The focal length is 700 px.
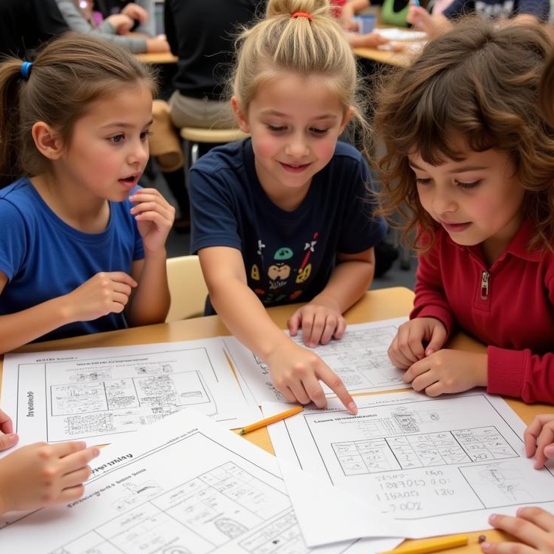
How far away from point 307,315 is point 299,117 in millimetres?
353

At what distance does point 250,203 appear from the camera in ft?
4.57

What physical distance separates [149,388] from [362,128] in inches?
28.9

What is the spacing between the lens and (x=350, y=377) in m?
1.05

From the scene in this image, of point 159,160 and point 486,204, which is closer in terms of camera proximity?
point 486,204

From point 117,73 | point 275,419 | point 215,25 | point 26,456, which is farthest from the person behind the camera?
point 215,25

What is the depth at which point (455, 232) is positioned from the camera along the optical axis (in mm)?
1058

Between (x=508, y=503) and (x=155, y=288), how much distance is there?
78cm

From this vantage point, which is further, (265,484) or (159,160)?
(159,160)

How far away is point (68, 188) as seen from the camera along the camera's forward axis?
4.30ft

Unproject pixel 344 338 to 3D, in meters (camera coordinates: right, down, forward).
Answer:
(0.11, 0.10, 1.19)

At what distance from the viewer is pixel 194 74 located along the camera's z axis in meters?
3.33

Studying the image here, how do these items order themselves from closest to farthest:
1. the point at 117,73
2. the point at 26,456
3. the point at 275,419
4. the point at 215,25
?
1. the point at 26,456
2. the point at 275,419
3. the point at 117,73
4. the point at 215,25

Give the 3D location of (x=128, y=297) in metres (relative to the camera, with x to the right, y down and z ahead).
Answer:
(-0.27, 0.04, 1.31)

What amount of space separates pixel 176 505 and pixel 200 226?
2.19 ft

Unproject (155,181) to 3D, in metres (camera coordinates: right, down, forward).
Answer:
(-0.78, -0.62, 4.53)

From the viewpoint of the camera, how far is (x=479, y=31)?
3.43ft

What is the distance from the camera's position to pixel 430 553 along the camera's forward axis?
0.70m

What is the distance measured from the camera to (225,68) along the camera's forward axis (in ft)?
10.6

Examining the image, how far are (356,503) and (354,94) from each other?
82 centimetres

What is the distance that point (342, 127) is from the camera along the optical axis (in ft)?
4.37

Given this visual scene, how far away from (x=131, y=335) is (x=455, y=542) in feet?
2.20

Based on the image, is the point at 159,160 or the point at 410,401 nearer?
the point at 410,401
